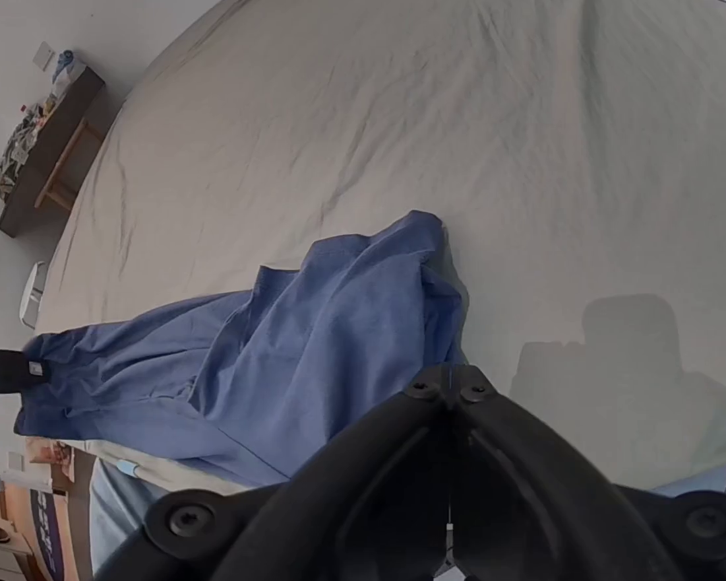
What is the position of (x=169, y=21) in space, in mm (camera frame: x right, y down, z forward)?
(-903, -1048, 1203)

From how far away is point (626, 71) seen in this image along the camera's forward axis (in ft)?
0.699

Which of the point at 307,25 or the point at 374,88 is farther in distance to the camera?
the point at 307,25

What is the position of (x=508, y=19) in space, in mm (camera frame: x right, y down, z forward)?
(144, -283, 301)

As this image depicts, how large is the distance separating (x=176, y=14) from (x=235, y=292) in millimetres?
1532

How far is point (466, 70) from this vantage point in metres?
0.305

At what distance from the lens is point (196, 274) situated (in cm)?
42.7

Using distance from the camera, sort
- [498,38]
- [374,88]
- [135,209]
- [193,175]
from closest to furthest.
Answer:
[498,38] → [374,88] → [193,175] → [135,209]

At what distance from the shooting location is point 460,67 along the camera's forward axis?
31.2 cm

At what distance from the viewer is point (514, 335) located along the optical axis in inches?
8.38

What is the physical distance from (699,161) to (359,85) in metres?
0.355

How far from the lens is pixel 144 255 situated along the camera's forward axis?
0.532 m

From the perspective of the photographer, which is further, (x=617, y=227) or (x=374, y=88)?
(x=374, y=88)

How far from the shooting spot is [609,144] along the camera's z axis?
0.208 metres

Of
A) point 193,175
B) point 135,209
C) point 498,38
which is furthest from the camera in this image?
point 135,209

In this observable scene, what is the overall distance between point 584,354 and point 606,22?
1.011ft

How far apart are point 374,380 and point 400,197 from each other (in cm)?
15.6

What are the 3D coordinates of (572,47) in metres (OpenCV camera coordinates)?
(0.181, -0.214, 0.247)

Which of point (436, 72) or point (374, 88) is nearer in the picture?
point (436, 72)

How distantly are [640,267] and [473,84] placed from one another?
225mm

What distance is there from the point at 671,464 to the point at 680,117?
23.5 cm

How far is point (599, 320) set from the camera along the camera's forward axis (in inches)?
7.30

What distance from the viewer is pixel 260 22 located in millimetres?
707
